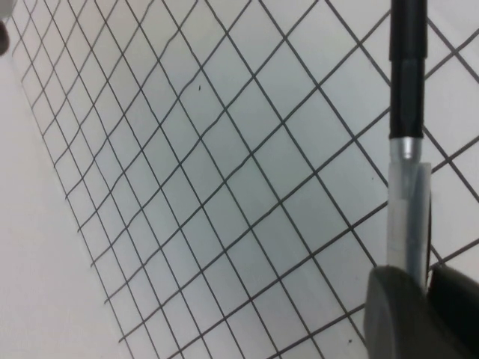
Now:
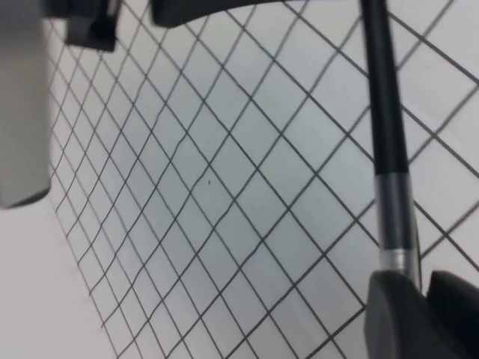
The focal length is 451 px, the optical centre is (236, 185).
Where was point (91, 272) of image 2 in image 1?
[68, 175]
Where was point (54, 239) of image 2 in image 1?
[29, 138]
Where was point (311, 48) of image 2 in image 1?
out of view
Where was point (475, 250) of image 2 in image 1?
out of view
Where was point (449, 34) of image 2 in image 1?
out of view
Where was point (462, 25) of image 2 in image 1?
out of view
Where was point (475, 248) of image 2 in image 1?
out of view
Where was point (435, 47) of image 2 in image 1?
out of view
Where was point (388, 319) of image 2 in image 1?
on the gripper
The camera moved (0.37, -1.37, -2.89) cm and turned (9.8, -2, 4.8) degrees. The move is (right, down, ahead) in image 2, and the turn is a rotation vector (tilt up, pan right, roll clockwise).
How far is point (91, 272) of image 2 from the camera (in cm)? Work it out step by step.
In image 1: (68, 175)
Lens distortion: small
Corrected for the turn = (68, 175) rotated by (-9.8, 2, -4.8) degrees = (87, 266)
Parallax in y = 266 - 272 = -6 px, too small to triangulate
Depth ≈ 67.6 cm
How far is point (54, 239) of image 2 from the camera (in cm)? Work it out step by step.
In image 1: (29, 138)
Lens distortion: small
Corrected for the turn = (29, 138) rotated by (-9.8, 2, -4.8) degrees = (48, 232)
Parallax in y = 232 - 239 = -7 px, too small to triangulate
Depth ≈ 72.5 cm
